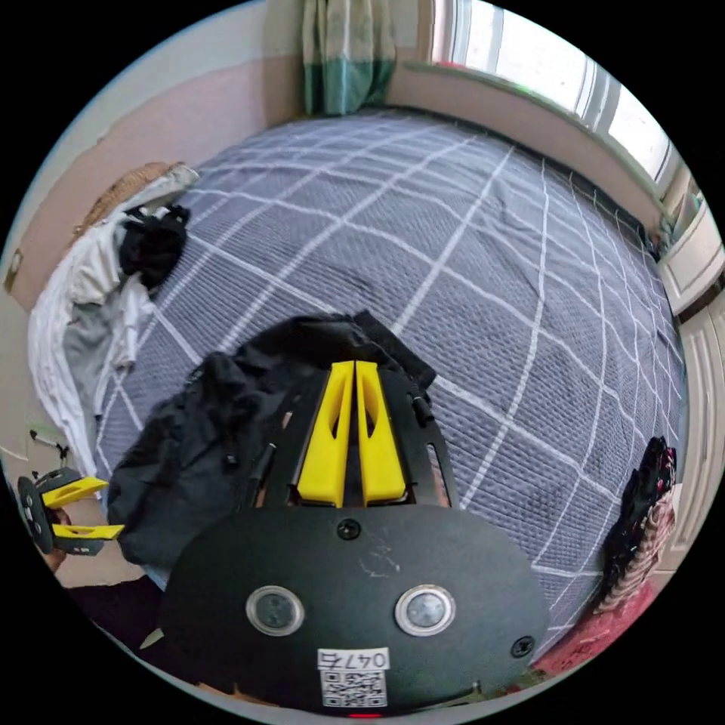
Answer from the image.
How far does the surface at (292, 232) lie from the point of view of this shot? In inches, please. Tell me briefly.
Roughly 13.1 inches from the viewpoint.
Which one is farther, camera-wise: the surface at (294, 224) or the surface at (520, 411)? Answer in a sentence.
I think the surface at (294, 224).
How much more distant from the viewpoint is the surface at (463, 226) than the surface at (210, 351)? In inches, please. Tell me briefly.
3.2 inches behind.
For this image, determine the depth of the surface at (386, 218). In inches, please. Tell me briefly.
Around 13.5 inches.
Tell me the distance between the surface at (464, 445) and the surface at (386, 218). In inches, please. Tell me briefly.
roughly 15.9 inches
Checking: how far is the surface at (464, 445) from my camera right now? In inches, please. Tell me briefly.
9.3 inches, roughly.
